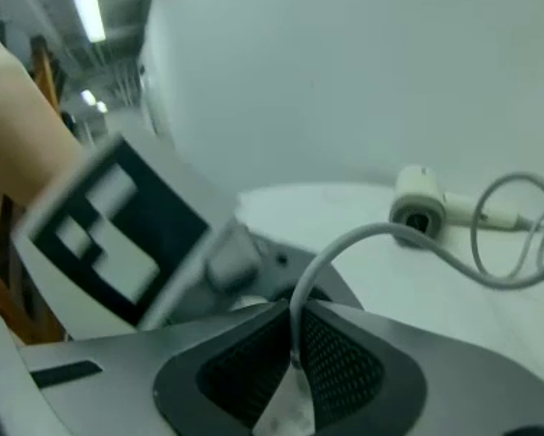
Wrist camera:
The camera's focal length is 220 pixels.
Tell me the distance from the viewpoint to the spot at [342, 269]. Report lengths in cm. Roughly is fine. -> approximately 25 cm
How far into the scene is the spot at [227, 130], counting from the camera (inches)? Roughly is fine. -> approximately 38 in
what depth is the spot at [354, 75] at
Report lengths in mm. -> approximately 351 mm
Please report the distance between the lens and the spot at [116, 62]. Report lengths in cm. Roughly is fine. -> approximately 250 cm
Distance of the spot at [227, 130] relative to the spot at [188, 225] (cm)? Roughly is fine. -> approximately 99 cm
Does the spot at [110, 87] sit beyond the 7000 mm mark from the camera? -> no
